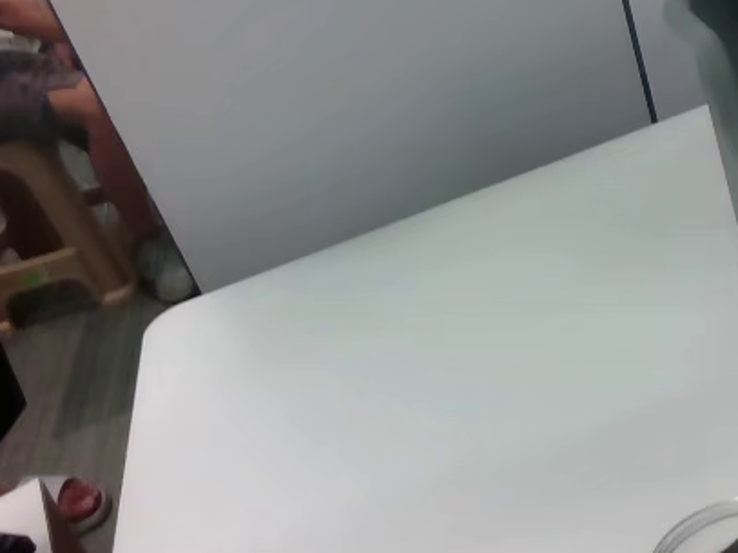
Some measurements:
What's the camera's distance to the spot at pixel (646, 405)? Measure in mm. Roughly 518 millimeters.
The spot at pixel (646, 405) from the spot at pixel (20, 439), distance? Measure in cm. Roughly 188 centimeters.
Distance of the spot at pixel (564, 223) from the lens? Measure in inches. Roughly 27 inches.
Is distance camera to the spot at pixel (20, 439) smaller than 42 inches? No.
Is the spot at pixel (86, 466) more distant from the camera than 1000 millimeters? Yes.
